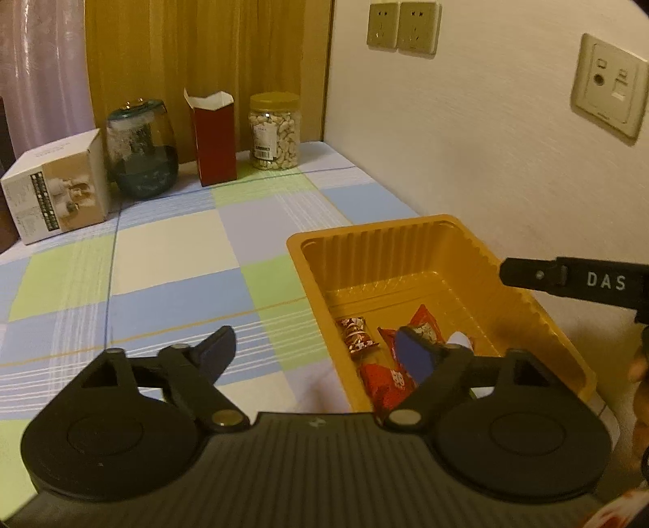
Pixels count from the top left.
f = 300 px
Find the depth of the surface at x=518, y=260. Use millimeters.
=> 179
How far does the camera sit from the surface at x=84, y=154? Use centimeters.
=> 34
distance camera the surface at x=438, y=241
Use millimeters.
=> 343
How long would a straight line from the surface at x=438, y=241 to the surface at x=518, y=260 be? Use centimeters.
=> 17
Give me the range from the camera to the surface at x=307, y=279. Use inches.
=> 10
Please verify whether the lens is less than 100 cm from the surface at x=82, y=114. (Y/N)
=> Y
